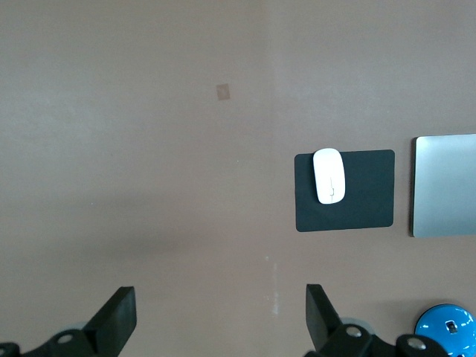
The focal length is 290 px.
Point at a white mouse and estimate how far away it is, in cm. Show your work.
Location: (329, 175)
Opposite edges: (326, 148), (333, 202)
Span in the image = sqrt((333 - 326)^2 + (202 - 148)^2) = 54 px
True span: about 11.1 cm
Distance from the camera = focal length * true span / span in the image = 290 * 11.1 / 54 = 59.6 cm
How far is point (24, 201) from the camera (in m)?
0.579
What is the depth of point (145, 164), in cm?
57.4
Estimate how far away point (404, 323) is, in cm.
64.1
